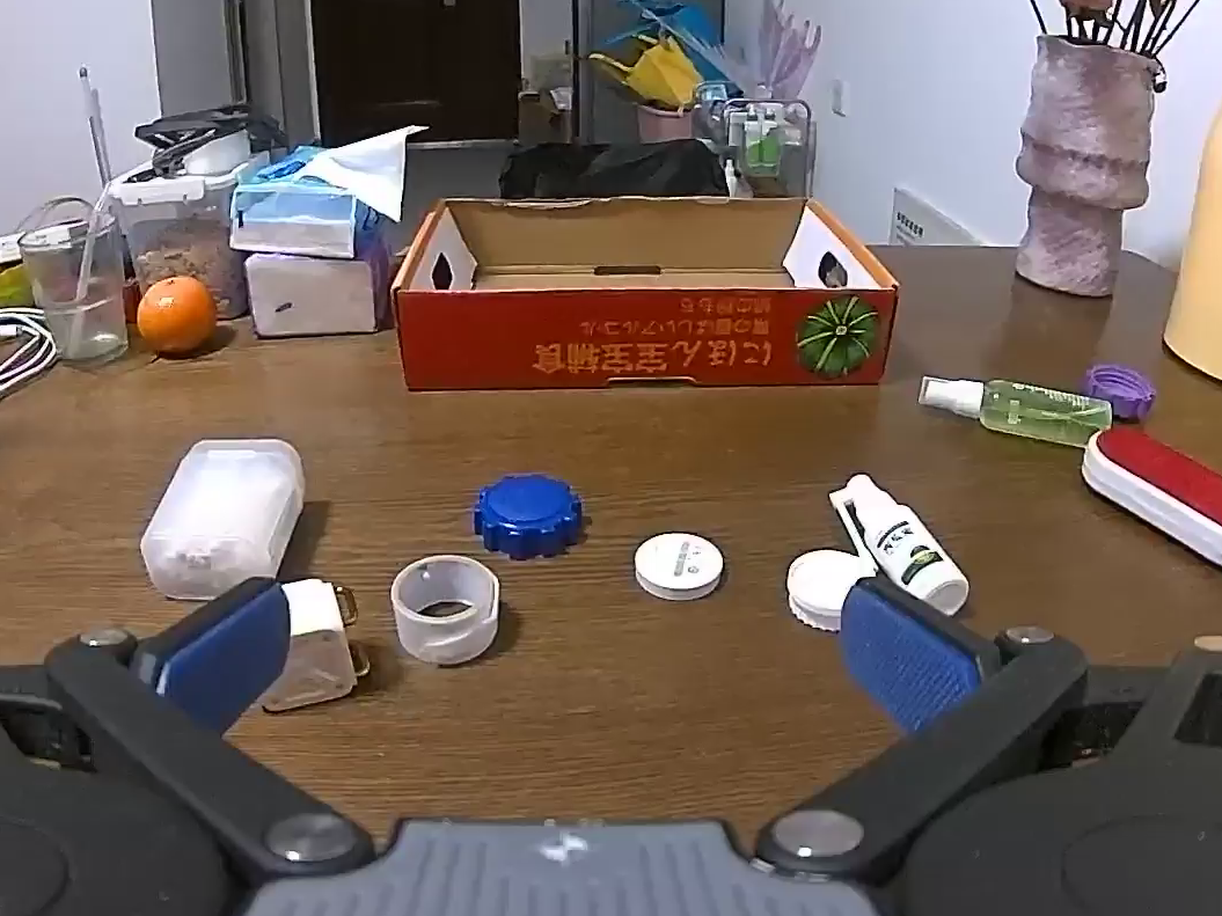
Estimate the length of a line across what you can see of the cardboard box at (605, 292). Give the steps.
Physical size ≈ 31.9 cm
Endpoints: (394, 295), (896, 290)
Size in pixels = √((896 - 394)² + (295 - 290)²) = 502 px
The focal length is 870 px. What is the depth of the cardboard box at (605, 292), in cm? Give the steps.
Distance from the camera = focal length · physical size / size in pixels = 870 · 31.9 / 502 = 55.3 cm
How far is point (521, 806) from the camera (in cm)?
27.8
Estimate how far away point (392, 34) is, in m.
4.512
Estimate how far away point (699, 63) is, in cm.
263.7
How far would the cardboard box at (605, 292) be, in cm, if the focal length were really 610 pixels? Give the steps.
Distance from the camera = focal length · physical size / size in pixels = 610 · 31.9 / 502 = 38.8 cm
